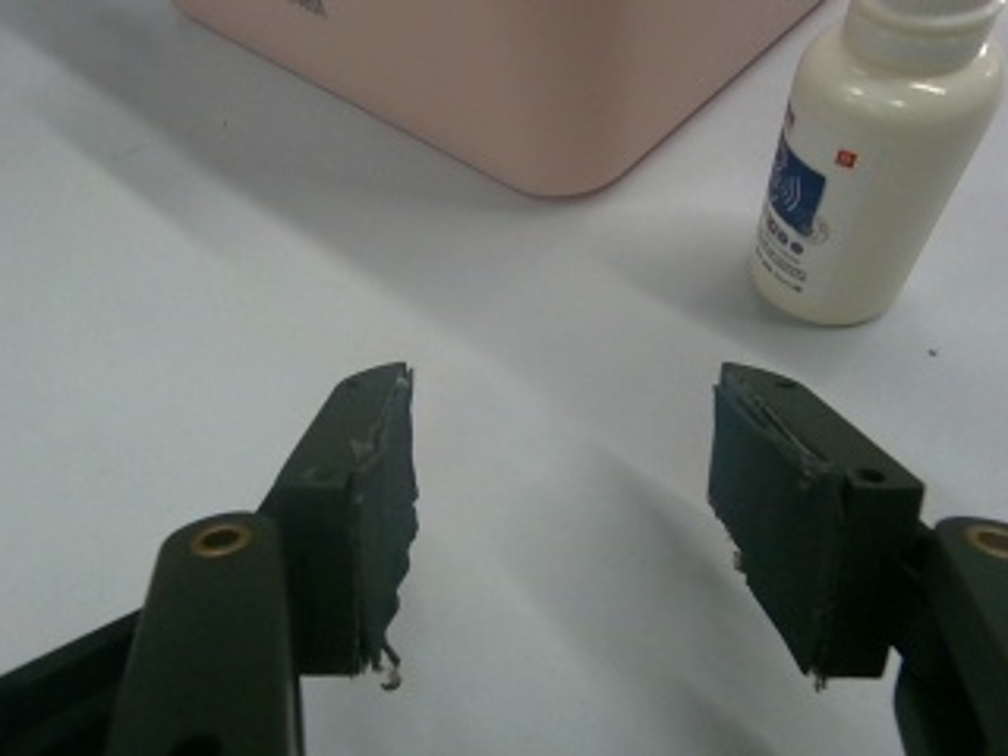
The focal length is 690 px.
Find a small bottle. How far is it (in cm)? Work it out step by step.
Pixel: (899, 77)
Edge pixels: (782, 130), (959, 174)
Size in the image = sqrt((959 - 782)**2 + (174 - 130)**2) = 182 px
Actual size ~ 2.9 cm
Depth = focal length * actual size / size in the image = 690 * 2.9 / 182 = 11.0 cm
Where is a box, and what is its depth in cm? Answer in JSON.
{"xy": [543, 86], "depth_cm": 14.3}
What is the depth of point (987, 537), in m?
0.064
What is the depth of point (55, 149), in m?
0.217
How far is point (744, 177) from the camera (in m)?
0.171
